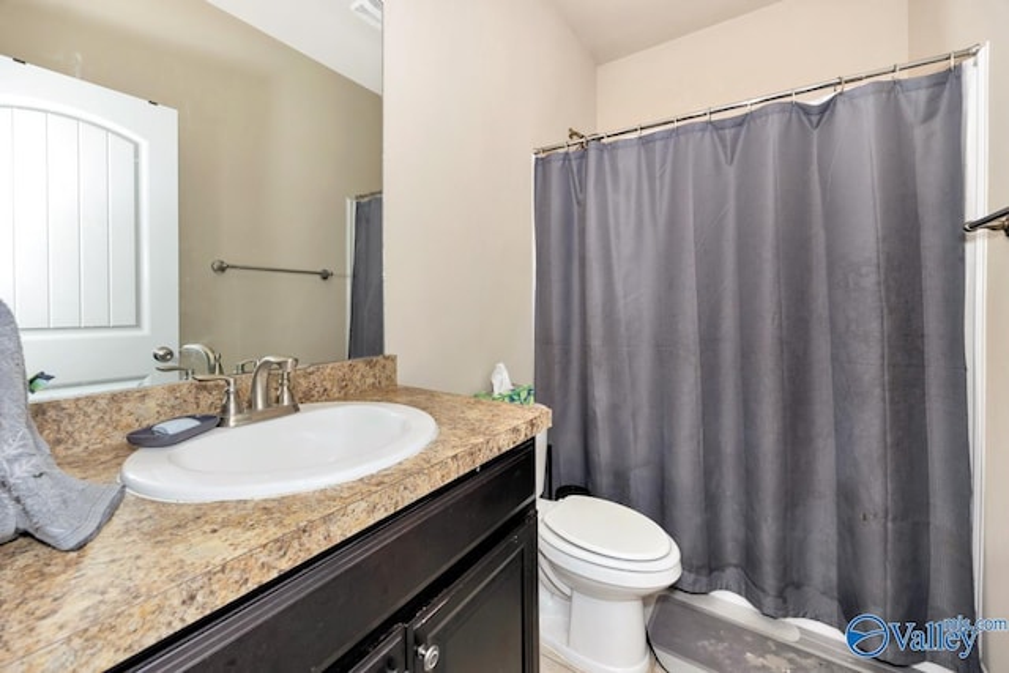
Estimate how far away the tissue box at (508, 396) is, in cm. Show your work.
Edges: (474, 395), (534, 395)
Physical size ≈ 23.5 cm
Size in the image = 534 − 474 = 60 px
Focal length ≈ 420 px
Depth = focal length × physical size / size in the image = 420 × 23.5 / 60 = 164.5 cm
